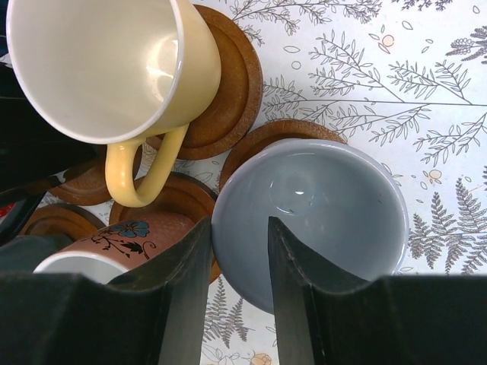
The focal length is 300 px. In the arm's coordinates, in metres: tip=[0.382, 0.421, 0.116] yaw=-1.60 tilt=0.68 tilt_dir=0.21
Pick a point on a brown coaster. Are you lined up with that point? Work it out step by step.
Brown coaster: pixel (232, 112)
Where the gripper would land if it went straight down: (244, 219)
Offset right in the picture ≈ -0.023 m
Offset up in the picture ≈ 0.056 m
Picture right, in the arm's axes = (cos(yaw), sin(yaw)) = (cos(-1.60), sin(-1.60)) = (-0.029, -1.000)
Picture up, in the arm's axes = (-sin(yaw), cos(yaw)) = (1.000, -0.029)
Move = offset right · picture right + offset up · picture up = -0.023 · (-0.029, -1.000) + 0.056 · (1.000, -0.029) = (0.057, 0.021) m
Target = tip + move = (0.382, 0.421) + (0.057, 0.021) = (0.439, 0.442) m
Length of the move = √(0.057² + 0.021²) = 0.061 m
Lined up (within 0.02 m)? 0.061 ≥ 0.02, so no
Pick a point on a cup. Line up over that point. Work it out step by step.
Cup: pixel (117, 72)
Where the gripper would land if it went straight down: (244, 219)
Offset right in the picture ≈ -0.082 m
Offset up in the picture ≈ 0.080 m
Picture right, in the arm's axes = (cos(yaw), sin(yaw)) = (cos(-1.60), sin(-1.60)) = (-0.029, -1.000)
Picture up, in the arm's axes = (-sin(yaw), cos(yaw)) = (1.000, -0.029)
Move = offset right · picture right + offset up · picture up = -0.082 · (-0.029, -1.000) + 0.080 · (1.000, -0.029) = (0.082, 0.080) m
Target = tip + move = (0.382, 0.421) + (0.082, 0.080) = (0.464, 0.501) m
Length of the move = √(0.082² + 0.080²) = 0.115 m
Lined up before the move (within 0.02 m)? 0.115 ≥ 0.02, so no
